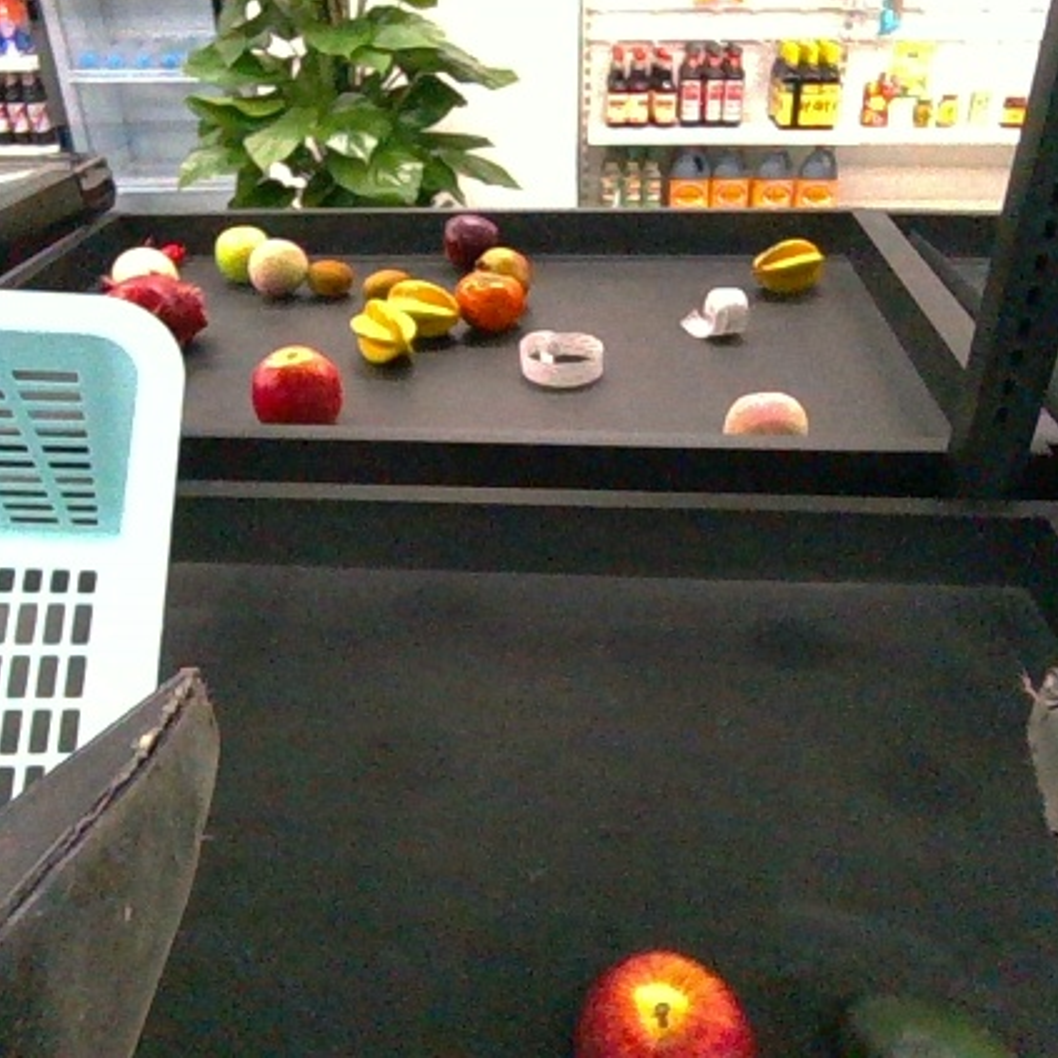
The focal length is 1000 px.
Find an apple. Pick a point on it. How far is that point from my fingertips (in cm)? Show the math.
Where the fingertips would meet: at (597, 694), depth ≈ 10.0 cm
Apple: at (298, 388), depth ≈ 100.8 cm
Forward = object depth − fingertip depth = 100.8 − 10.0 = 90.8 cm
Right of the fingertips ≈ -23.0 cm
Down from the fingertips ≈ -10.5 cm
Straight-line distance = √(forward² + right² + down²) = √(90.8² + (-23.0)² + (-10.5)²) = 94.3 cm
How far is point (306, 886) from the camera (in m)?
0.574
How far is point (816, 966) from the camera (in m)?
0.524
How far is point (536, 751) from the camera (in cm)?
66.0
